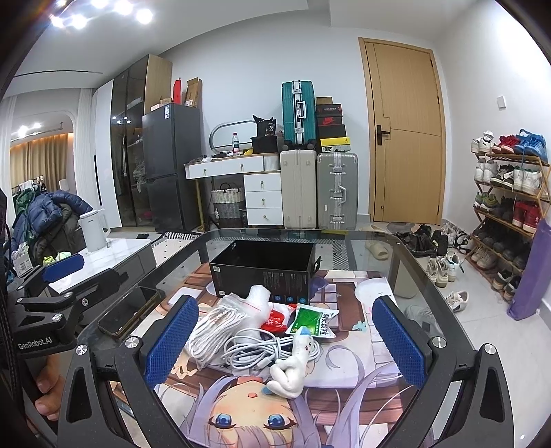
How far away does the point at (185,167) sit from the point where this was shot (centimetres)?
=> 189.4cm from the camera.
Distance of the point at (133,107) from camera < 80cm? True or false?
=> false
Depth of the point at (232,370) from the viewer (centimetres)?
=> Somewhere near 22.7cm.
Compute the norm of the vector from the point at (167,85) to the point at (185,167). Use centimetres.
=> 144.3cm
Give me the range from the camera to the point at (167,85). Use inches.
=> 76.2in.
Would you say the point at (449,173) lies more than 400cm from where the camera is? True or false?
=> false
